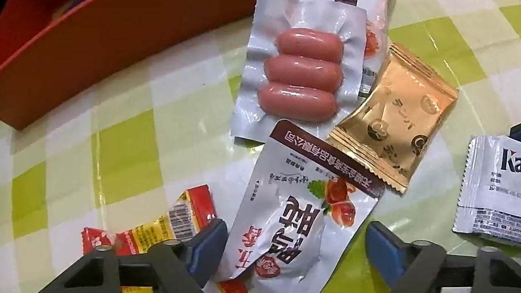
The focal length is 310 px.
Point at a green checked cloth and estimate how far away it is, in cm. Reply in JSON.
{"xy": [110, 160], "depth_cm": 18.5}
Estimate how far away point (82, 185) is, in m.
0.182
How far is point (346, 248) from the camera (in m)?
0.160
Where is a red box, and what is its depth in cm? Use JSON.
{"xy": [43, 56], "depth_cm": 15.9}
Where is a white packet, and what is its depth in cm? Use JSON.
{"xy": [307, 198], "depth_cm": 15.6}
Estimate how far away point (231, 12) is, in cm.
20.0
